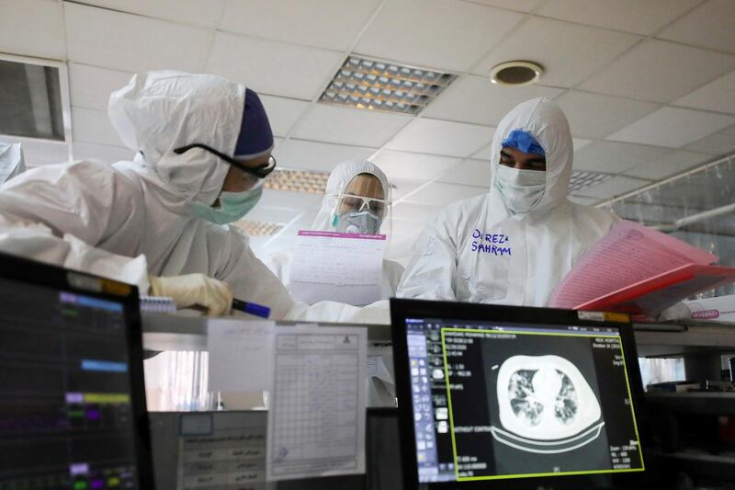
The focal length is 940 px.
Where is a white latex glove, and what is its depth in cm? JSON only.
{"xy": [194, 291], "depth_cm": 145.4}
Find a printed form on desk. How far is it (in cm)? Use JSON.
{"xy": [624, 264], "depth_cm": 168.1}
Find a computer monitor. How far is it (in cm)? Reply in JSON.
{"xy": [515, 397], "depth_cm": 148.3}
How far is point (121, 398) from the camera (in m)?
1.233
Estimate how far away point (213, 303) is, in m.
1.464
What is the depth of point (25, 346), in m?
1.136
